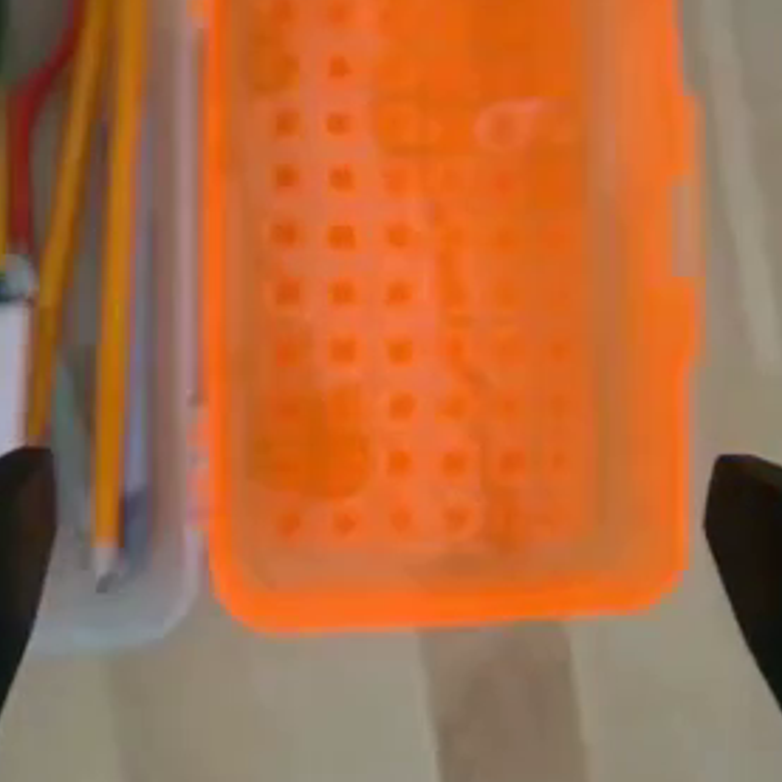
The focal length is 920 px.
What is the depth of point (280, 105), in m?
0.275
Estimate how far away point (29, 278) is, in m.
0.253
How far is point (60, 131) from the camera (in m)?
0.258
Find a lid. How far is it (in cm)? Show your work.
Position in the image: (453, 295)
Endpoints: (204, 238), (678, 238)
Apparent span = 678 - 204 = 474 px
True span ≈ 14.4 cm
Distance = focal length * true span / apparent span = 920 * 14.4 / 474 = 27.9 cm
